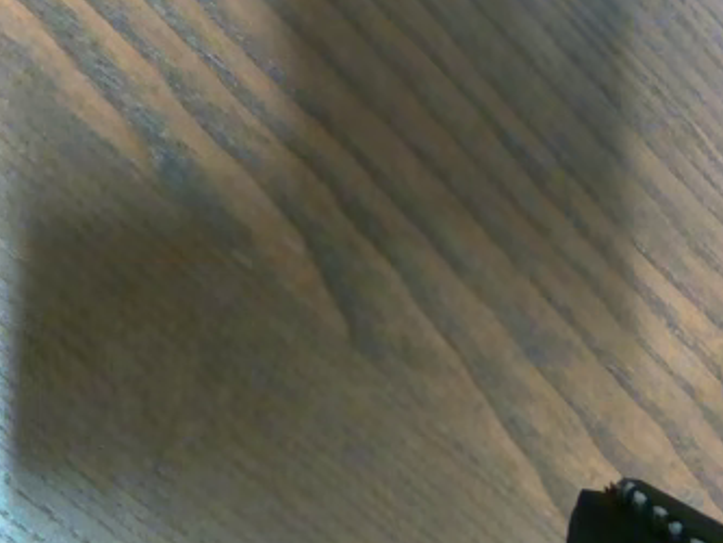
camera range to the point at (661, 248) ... 20.7 centimetres.
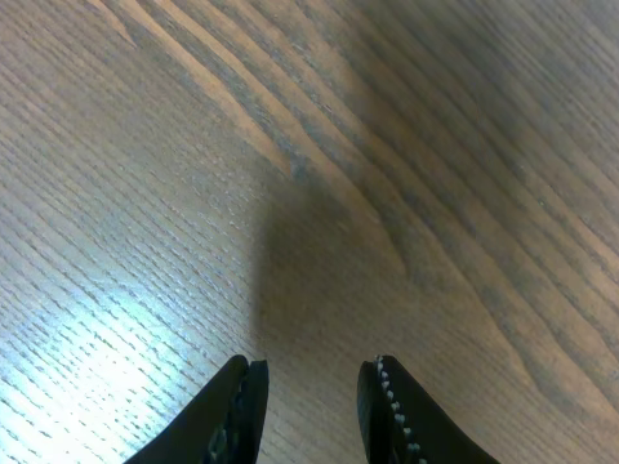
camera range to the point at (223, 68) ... 16.2 centimetres.
